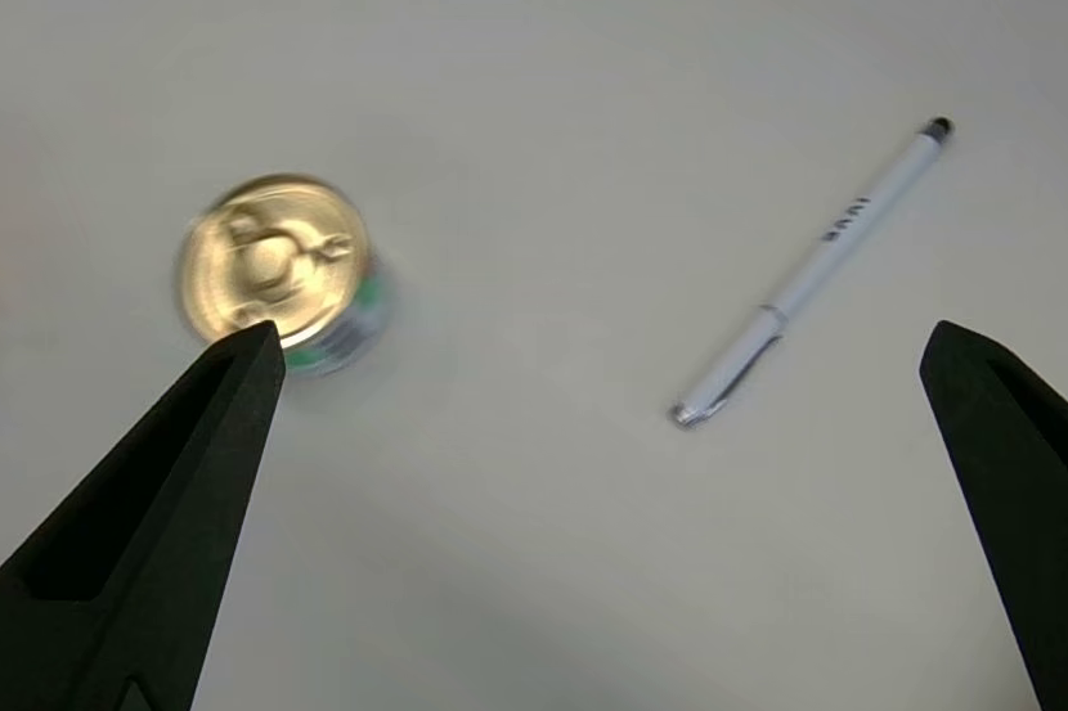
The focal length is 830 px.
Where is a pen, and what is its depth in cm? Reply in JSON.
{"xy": [810, 269], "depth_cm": 31.4}
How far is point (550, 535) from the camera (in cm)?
30.0
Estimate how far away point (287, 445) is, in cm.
33.0
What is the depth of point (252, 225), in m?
0.297
